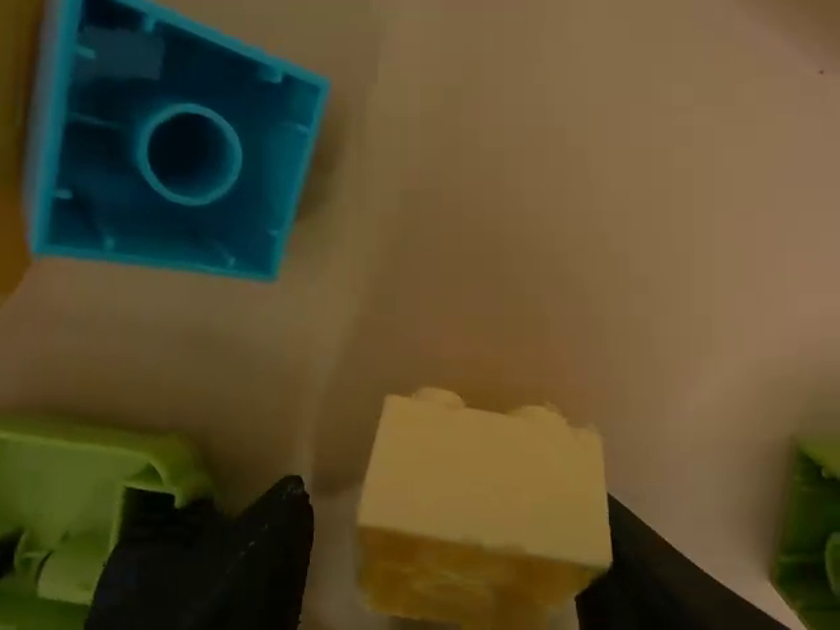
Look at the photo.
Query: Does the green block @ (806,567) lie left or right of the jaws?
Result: Right
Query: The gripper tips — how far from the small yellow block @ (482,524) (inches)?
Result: About 1.3 in
